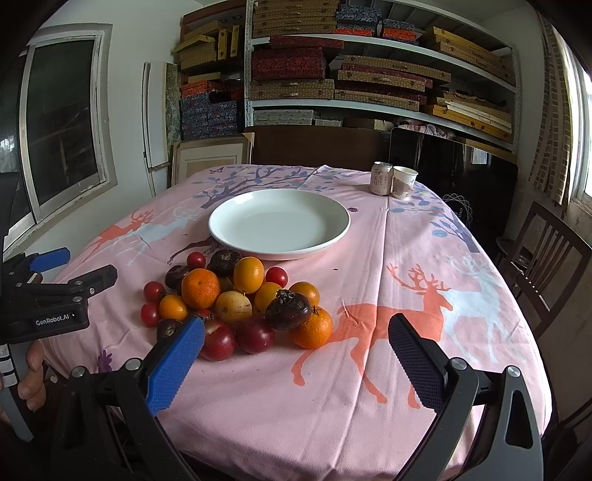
Suppose the dark round fruit at (291, 308) gets towed away from the paper cup. Which side of the dark round fruit at (291, 308) is at the back, right or left?
A. right
B. left
-> A
A cursor meant for the dark round fruit at (291, 308) was placed on the paper cup by mistake. Which direction, as seen in this photo, corrects it: left or right?
A. right
B. left
-> B
